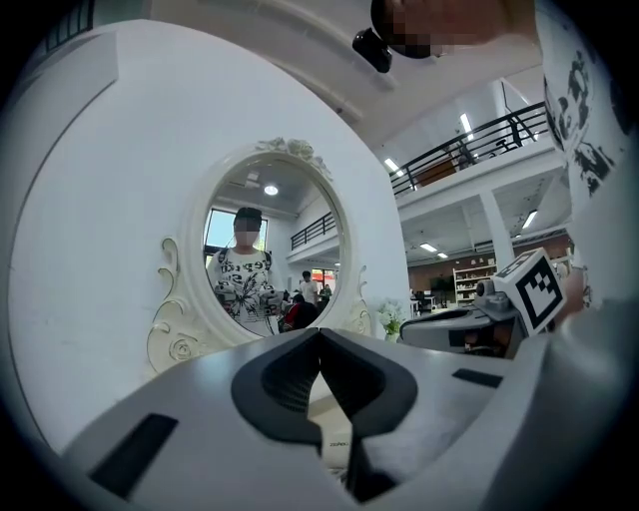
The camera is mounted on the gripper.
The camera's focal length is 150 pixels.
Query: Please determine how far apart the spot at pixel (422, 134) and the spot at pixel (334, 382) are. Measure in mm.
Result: 5686 millimetres
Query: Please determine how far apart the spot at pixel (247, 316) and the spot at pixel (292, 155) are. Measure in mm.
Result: 534 millimetres
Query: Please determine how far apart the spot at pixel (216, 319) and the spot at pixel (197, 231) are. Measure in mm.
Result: 196 millimetres
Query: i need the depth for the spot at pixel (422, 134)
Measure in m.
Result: 3.199 metres
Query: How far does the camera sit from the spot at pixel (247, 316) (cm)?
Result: 34.3 centimetres
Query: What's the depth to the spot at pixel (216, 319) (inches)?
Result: 10.5 inches
